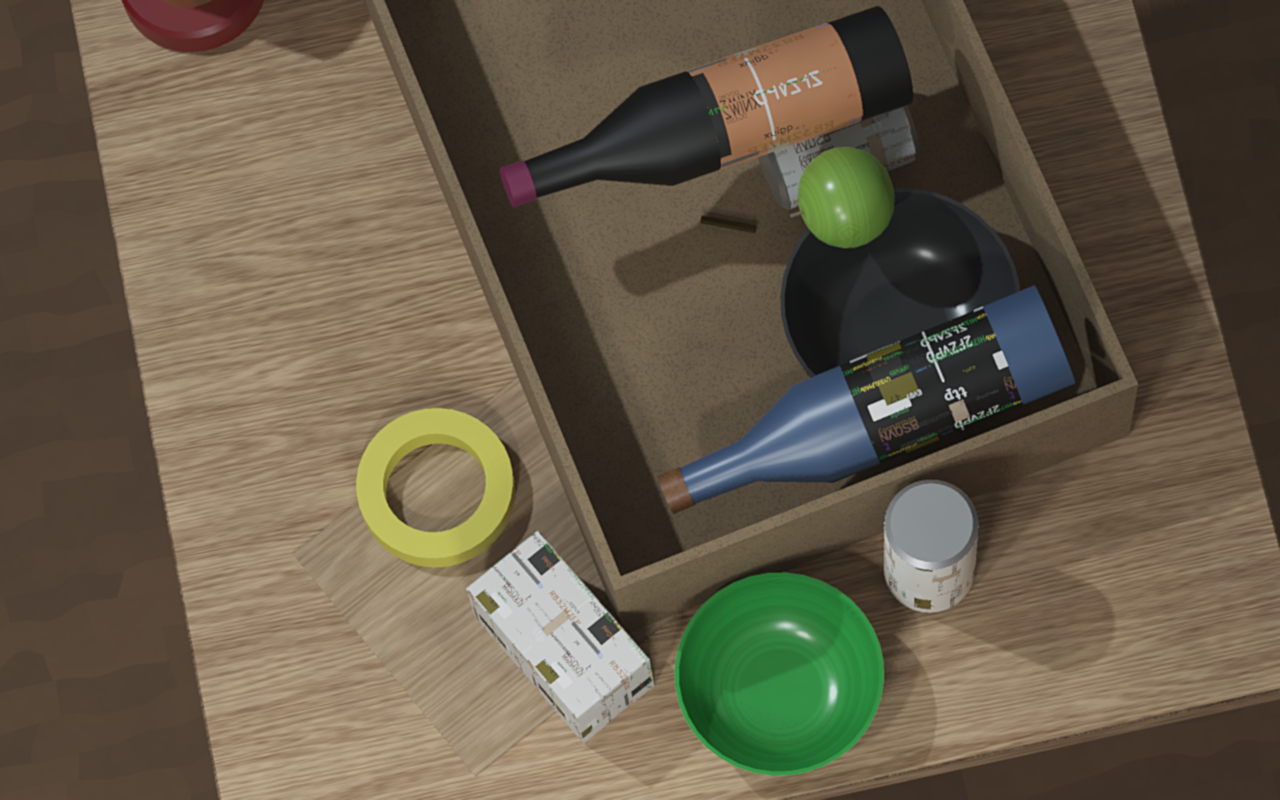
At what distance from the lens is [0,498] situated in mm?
4266

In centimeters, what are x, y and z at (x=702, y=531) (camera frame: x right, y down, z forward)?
(4.6, 9.6, 330.9)

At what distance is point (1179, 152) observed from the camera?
4.316 m

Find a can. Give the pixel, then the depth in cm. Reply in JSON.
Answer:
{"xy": [930, 545], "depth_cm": 317.6}

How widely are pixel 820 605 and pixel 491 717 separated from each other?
0.827 ft

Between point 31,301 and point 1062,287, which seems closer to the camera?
point 1062,287

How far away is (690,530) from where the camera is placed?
130.31 inches

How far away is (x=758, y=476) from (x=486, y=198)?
33.7cm

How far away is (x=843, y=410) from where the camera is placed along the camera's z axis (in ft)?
10.479

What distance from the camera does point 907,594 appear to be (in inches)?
128.06

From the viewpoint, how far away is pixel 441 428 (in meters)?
3.322

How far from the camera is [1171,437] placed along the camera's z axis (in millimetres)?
3319

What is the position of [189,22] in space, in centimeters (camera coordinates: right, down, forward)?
(-34.1, -28.6, 342.3)

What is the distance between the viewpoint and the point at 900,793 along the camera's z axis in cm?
413.5

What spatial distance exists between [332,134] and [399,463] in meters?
0.268

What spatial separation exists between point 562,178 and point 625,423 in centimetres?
20.2

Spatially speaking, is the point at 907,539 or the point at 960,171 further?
the point at 960,171

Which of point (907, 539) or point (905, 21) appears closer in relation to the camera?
point (907, 539)
